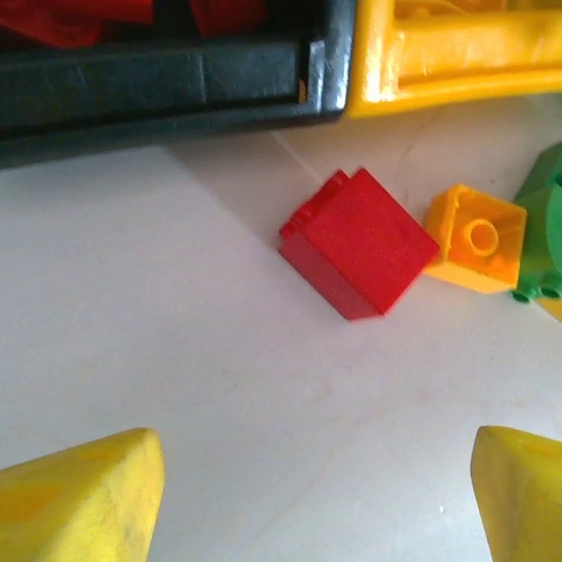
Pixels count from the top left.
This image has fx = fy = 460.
TCP move to the orange brick near 474,237 (L/R, U/D, F/B) ... Right by 59 mm, up by 12 mm, forward by 92 mm.
TCP move to the red brick near 358,244 (L/R, U/D, F/B) ... Right by 13 mm, up by 19 mm, forward by 67 mm.
